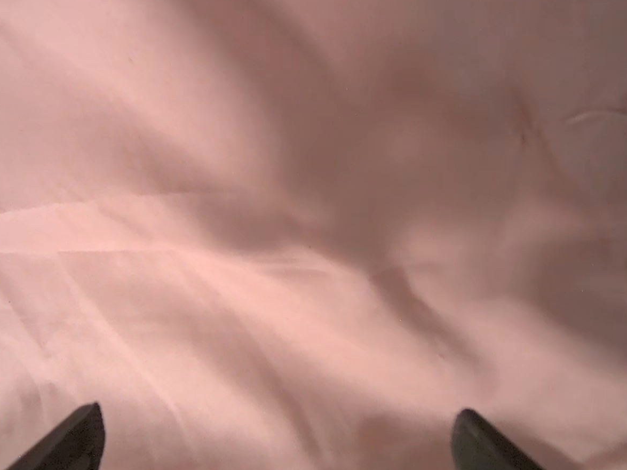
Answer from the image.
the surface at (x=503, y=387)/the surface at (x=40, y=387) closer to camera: the surface at (x=503, y=387)
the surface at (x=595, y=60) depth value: 4.5 inches
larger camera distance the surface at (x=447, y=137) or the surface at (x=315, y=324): the surface at (x=315, y=324)
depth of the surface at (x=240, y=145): 5.2 inches
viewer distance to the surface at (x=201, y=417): 6.6 inches
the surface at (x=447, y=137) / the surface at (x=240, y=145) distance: 2.9 inches
